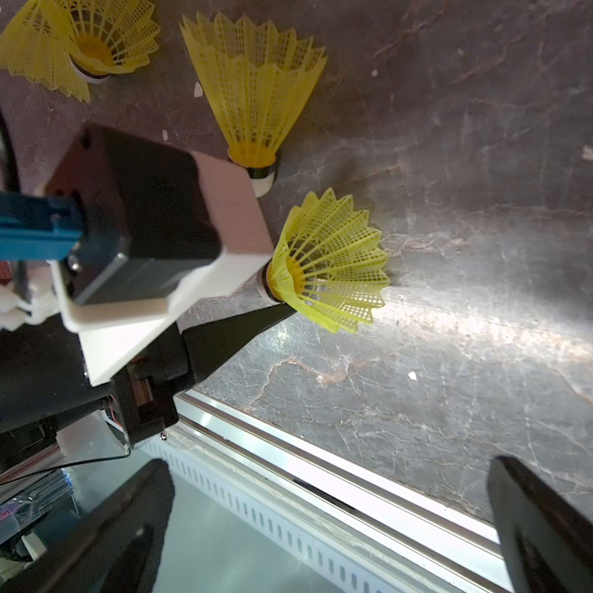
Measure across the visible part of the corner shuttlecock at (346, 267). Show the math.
Physical size ≈ 6.2 cm
Endpoints: (282, 229), (382, 288)
Size in the image = √((382 - 282)² + (288 - 229)²) = 116 px
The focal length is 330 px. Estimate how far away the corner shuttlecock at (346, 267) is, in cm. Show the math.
Depth = focal length · physical size / size in the image = 330 · 6.2 / 116 = 17.6 cm
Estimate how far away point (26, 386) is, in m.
0.125
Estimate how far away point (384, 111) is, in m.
0.160
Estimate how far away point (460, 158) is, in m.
0.149
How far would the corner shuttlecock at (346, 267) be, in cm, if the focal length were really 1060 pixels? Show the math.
Depth = focal length · physical size / size in the image = 1060 · 6.2 / 116 = 56.7 cm
